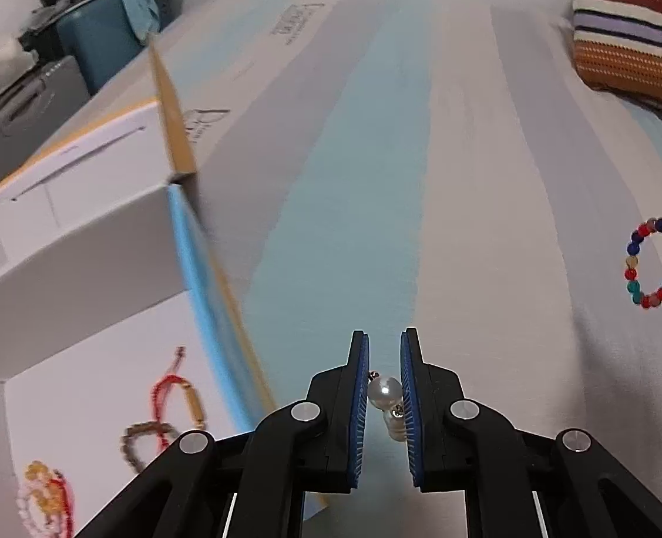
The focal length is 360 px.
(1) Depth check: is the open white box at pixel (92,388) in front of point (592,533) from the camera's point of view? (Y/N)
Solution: N.
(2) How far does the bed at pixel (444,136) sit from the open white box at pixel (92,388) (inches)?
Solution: 20.4 inches.
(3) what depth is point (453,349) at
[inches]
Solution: 10.8 inches.
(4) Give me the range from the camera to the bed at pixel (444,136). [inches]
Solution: 18.0 inches.
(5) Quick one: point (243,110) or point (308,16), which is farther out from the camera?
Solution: Point (308,16).
